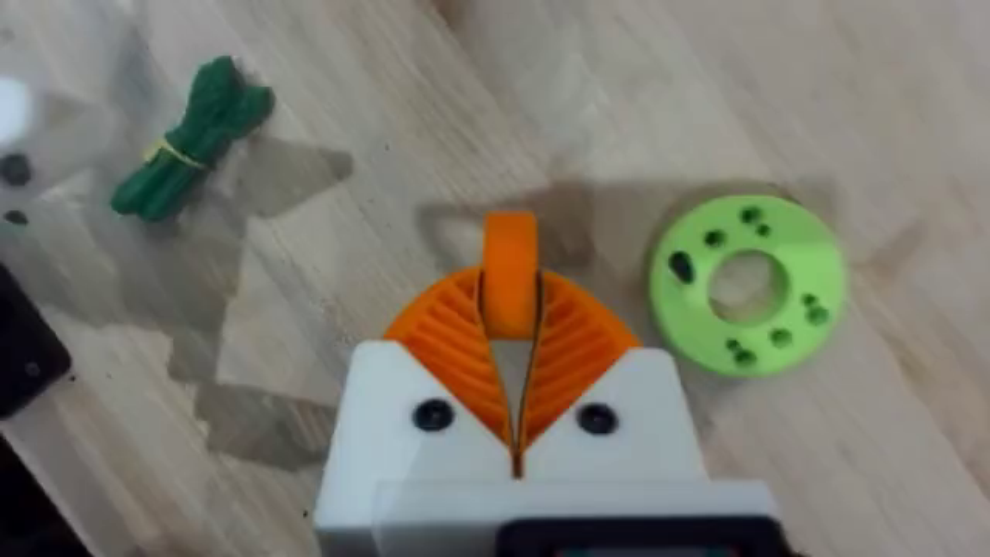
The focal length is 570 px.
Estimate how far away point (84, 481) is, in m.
0.338
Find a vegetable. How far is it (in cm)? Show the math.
Position in the image: (192, 135)
Edges: (136, 214), (244, 79)
Size in the image = sqrt((244 - 136)^2 + (214 - 79)^2) = 173 px
Physical size: about 9.1 cm
Distance from the camera = focal length * physical size / size in the image = 570 * 9.1 / 173 = 30.0 cm
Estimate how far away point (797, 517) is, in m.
0.297
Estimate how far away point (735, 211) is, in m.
0.264
